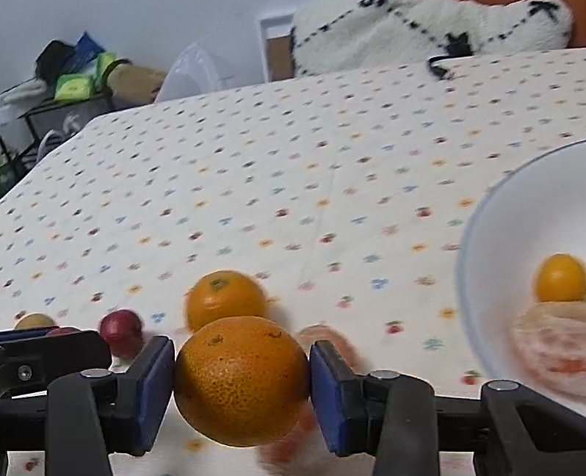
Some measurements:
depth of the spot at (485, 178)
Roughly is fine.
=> ~0.32 m
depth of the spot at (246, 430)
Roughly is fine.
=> ~0.12 m
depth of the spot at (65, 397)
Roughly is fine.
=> ~0.08 m
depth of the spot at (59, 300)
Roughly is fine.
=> ~0.32 m
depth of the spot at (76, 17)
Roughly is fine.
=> ~1.82 m
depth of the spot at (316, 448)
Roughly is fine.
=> ~0.18 m
